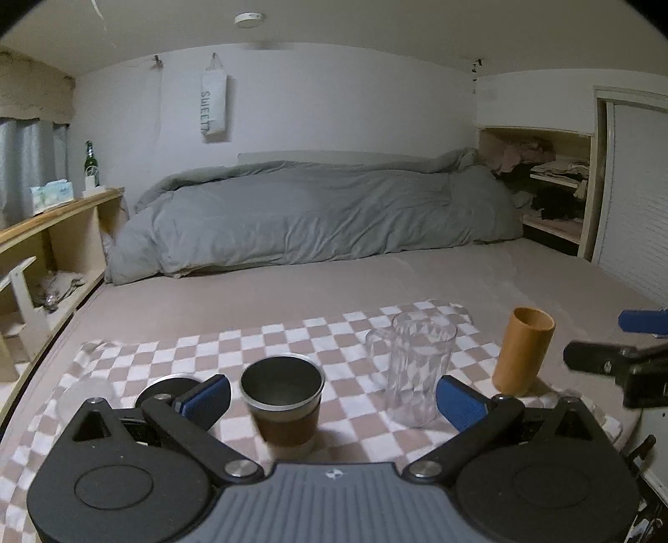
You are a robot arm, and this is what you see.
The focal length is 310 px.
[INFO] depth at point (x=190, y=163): 119.6 centimeters
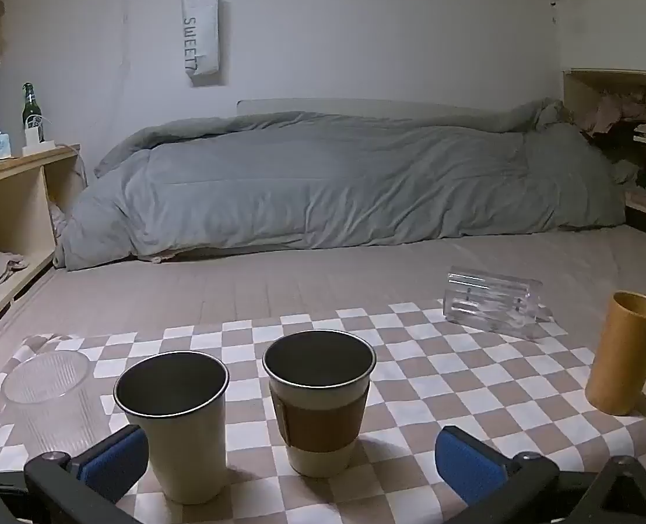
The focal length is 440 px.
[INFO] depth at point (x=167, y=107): 134.6 centimeters
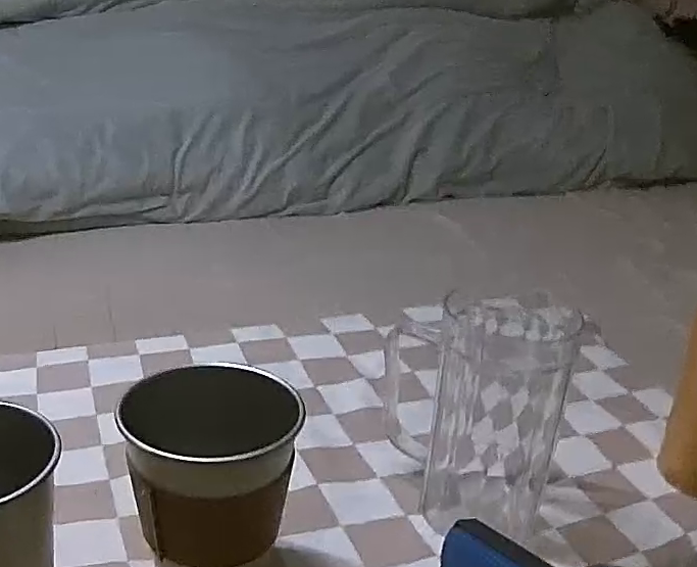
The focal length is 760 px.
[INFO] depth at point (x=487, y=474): 39.7 centimeters
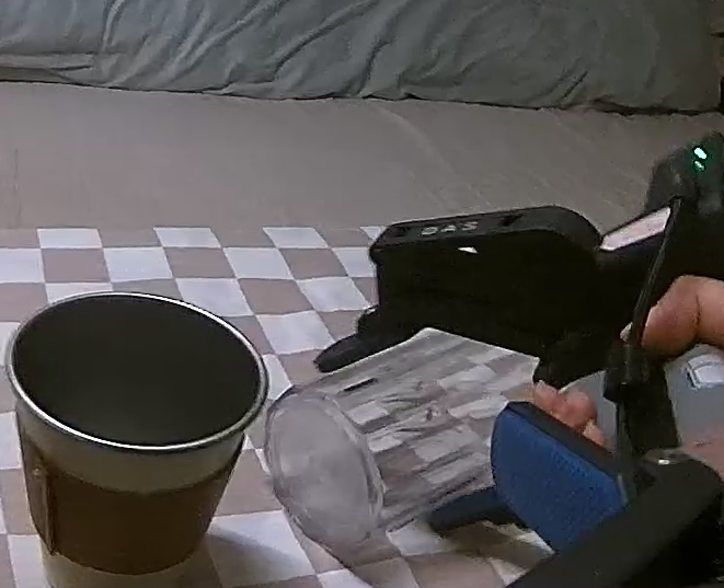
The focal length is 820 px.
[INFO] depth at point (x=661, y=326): 21.2 centimeters
